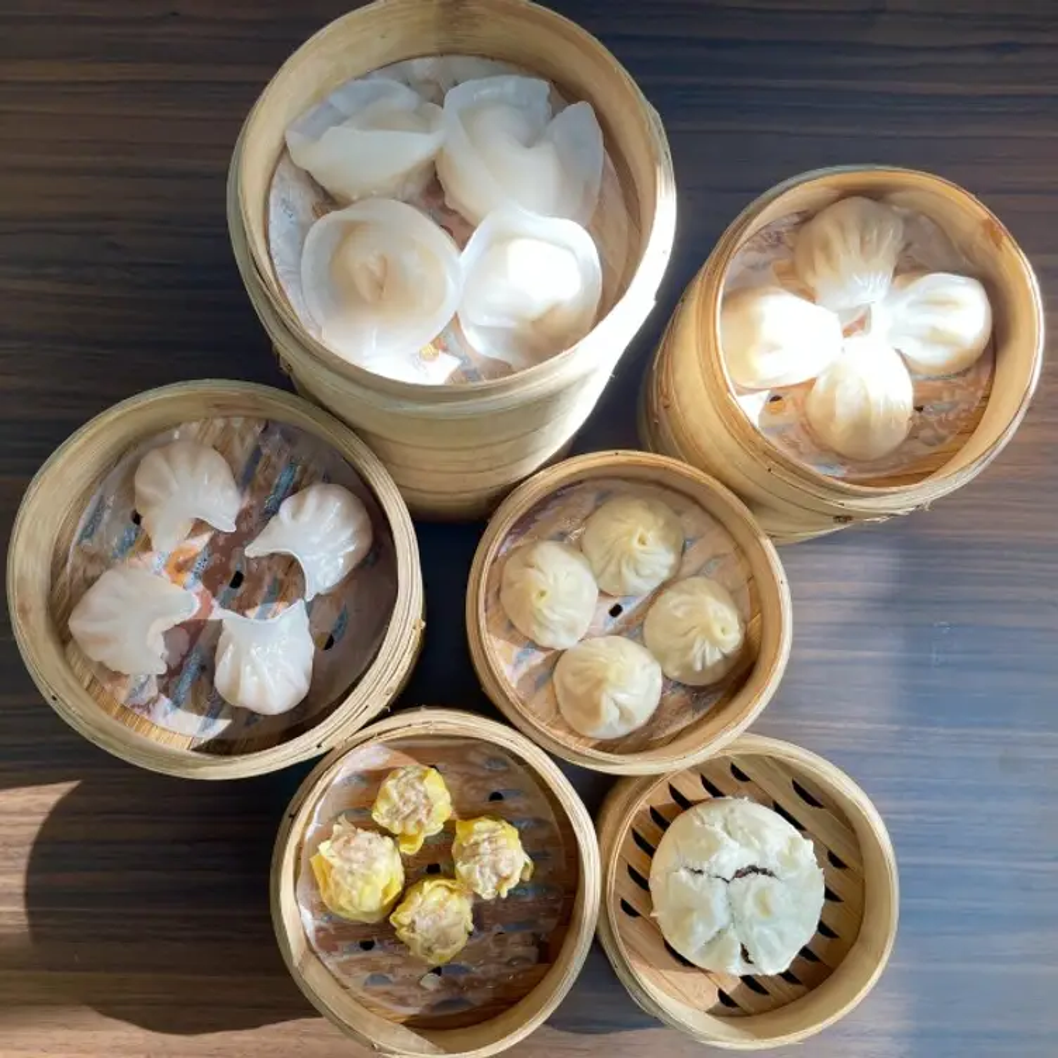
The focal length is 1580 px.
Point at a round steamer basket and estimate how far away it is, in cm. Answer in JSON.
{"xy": [109, 533], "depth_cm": 68.2}
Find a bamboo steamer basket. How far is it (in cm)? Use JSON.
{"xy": [58, 584], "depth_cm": 67.0}
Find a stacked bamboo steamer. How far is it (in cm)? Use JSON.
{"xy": [760, 464], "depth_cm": 66.8}
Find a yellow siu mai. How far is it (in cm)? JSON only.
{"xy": [358, 872], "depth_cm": 67.9}
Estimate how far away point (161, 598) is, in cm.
66.2
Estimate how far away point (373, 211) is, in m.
0.627
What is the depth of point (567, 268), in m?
0.622
